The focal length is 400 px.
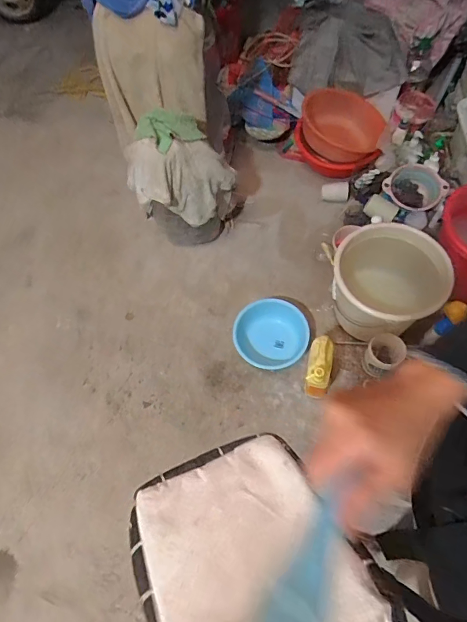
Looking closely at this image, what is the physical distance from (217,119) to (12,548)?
1.67 m

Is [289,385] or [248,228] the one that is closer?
[289,385]

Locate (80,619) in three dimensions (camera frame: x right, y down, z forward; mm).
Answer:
(-428, 861, 1111)

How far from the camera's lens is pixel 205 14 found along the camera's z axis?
47.62 inches

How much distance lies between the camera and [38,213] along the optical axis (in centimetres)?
180.6

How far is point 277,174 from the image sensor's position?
6.096ft

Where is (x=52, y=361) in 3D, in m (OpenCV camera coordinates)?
(-0.654, 0.183, 1.437)

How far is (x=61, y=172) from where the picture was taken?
6.000 feet

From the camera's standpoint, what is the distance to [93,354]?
146.2 centimetres

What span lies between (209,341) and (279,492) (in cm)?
120.7

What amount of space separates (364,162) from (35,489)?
1.75m

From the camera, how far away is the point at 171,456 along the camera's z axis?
4.274ft

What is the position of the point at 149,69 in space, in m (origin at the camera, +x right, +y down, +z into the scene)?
(-0.262, -0.752, 1.237)

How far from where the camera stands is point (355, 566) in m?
0.26

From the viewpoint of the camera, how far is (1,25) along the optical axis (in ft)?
6.10

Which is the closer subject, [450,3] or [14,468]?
[14,468]

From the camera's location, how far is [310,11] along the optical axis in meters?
2.01

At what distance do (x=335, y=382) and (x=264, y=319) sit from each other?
12.55 inches

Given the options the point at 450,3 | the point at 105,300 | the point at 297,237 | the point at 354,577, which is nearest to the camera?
the point at 354,577

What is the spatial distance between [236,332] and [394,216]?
0.80 metres

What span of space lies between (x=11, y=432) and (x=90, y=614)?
61.6 centimetres

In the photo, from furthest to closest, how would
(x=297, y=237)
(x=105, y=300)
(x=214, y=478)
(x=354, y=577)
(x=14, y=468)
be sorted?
(x=297, y=237)
(x=105, y=300)
(x=14, y=468)
(x=214, y=478)
(x=354, y=577)

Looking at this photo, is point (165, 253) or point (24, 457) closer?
point (24, 457)
